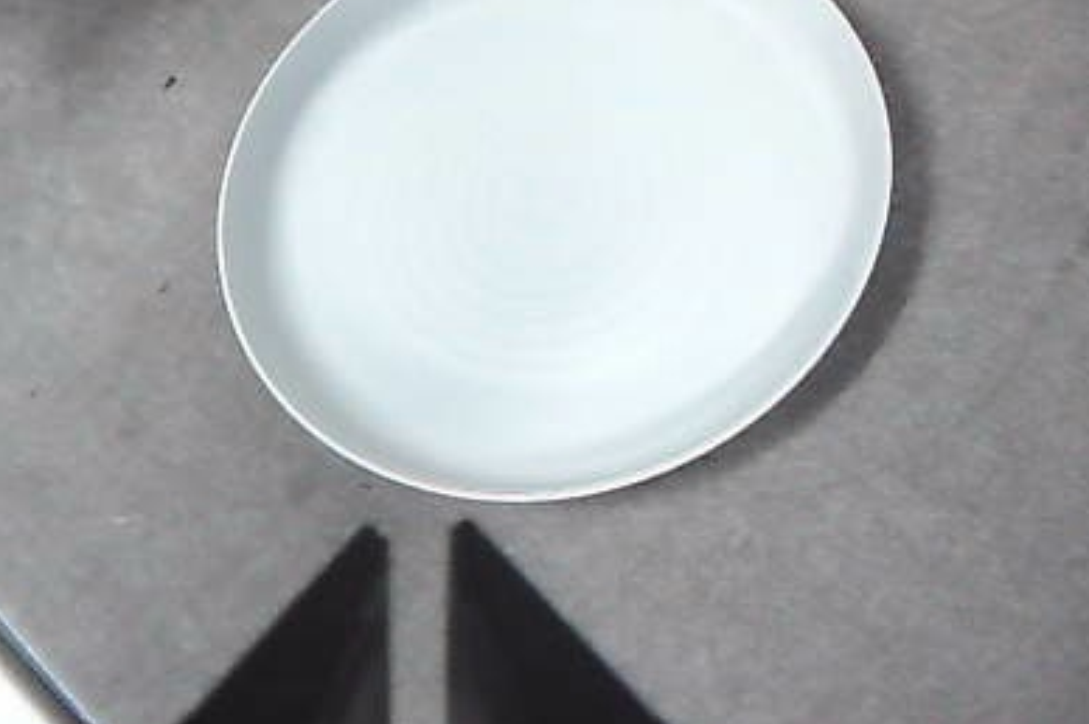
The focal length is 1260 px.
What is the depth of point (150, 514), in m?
0.35
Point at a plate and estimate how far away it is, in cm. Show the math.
Position in the image: (554, 211)
Endpoints: (220, 202), (888, 202)
Span in the image = 888 - 220 = 668 px
Actual span ~ 18.4 cm
Depth = focal length * actual span / span in the image = 1260 * 18.4 / 668 = 34.7 cm
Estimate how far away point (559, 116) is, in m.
0.37
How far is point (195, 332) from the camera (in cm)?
37.6
